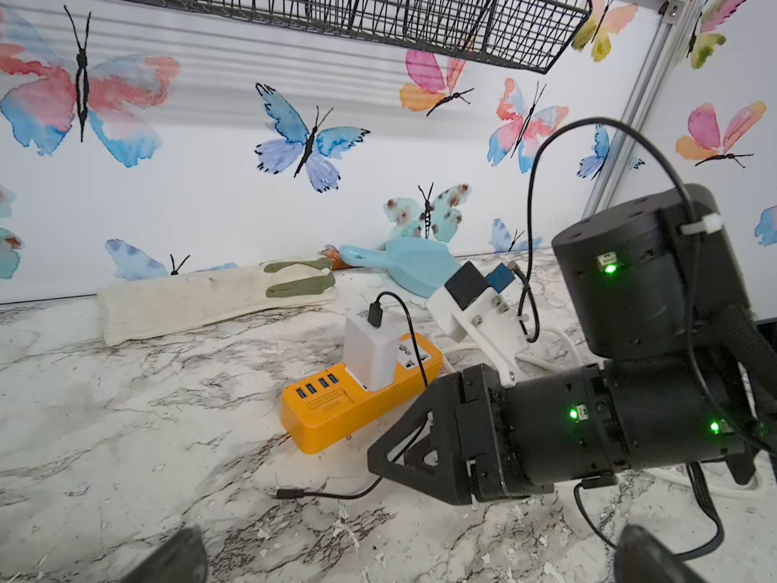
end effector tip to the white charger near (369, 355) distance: 258 mm
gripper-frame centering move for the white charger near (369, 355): left 28 mm; down 104 mm
